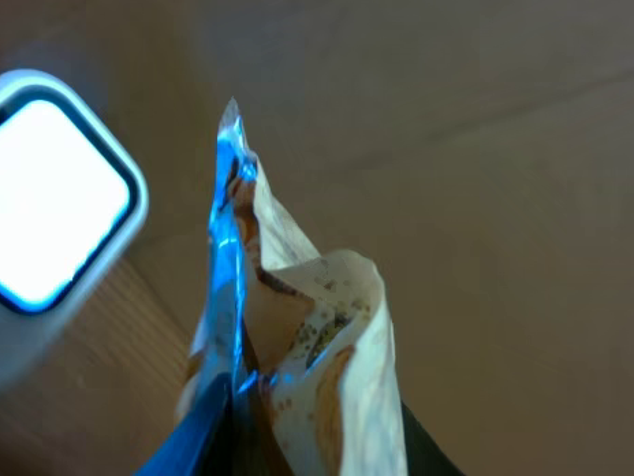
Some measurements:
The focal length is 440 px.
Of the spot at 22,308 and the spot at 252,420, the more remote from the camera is the spot at 22,308.
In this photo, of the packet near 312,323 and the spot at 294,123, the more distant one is the spot at 294,123.
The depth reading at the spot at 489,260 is 30.8 cm.
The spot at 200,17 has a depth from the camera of 24.2 cm.
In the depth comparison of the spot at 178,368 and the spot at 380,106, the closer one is the spot at 380,106.
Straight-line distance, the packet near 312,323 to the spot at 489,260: 26.5 cm.
